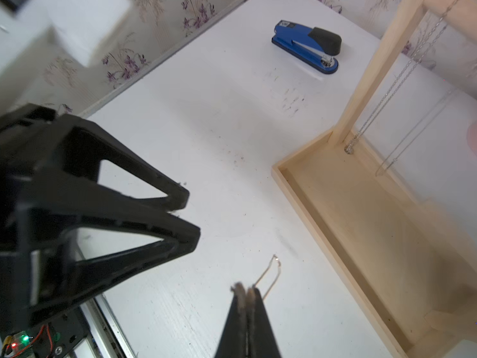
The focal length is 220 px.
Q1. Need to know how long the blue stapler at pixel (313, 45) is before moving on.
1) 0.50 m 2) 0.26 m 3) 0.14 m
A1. 3) 0.14 m

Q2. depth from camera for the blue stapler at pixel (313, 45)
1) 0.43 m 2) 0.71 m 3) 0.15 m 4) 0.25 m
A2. 1) 0.43 m

